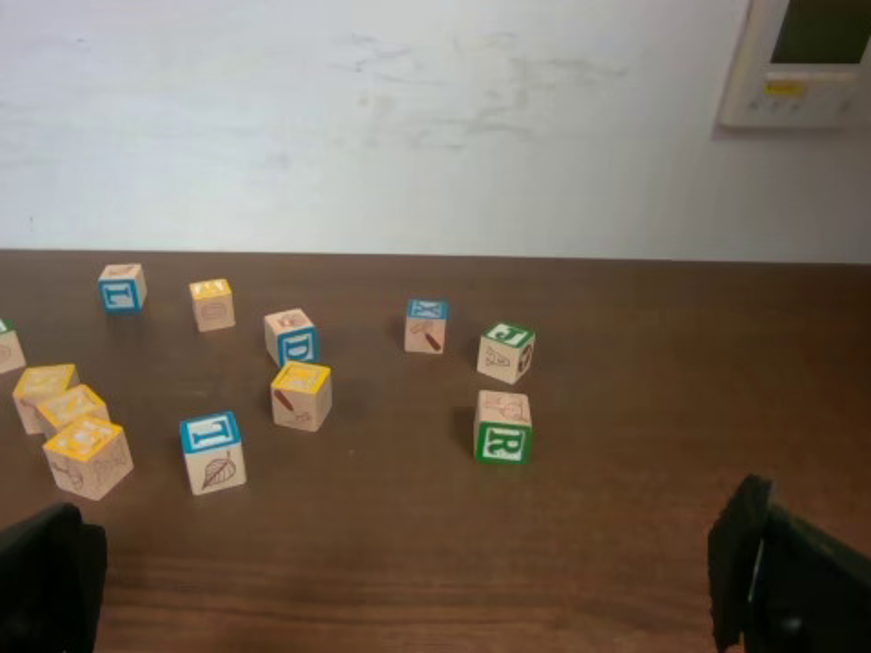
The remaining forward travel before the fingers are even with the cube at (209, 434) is 19.7cm.
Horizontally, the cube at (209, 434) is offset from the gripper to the left.
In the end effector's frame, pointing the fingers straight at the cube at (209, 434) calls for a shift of 9.3cm to the left and 11.8cm down.
